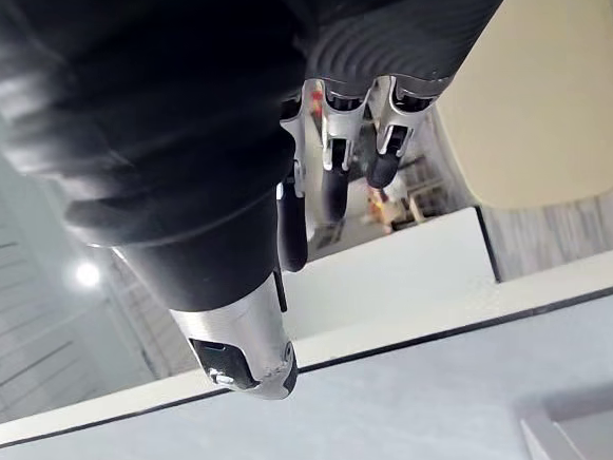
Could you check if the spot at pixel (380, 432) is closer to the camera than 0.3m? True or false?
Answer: false
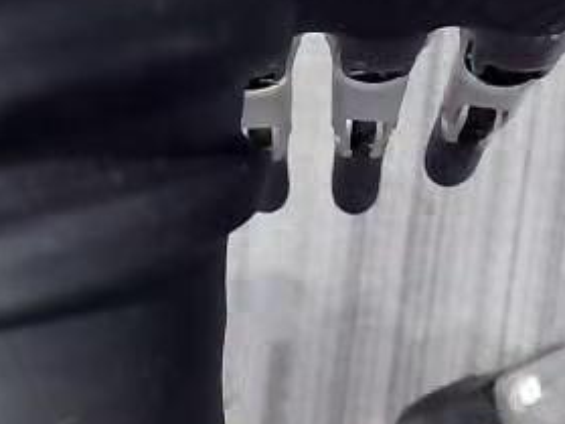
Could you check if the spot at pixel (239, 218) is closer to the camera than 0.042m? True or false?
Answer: false
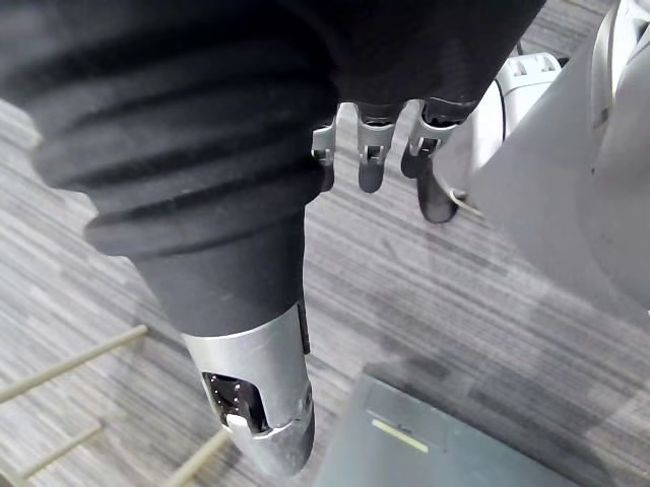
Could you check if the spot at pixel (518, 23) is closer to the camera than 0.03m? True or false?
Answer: false
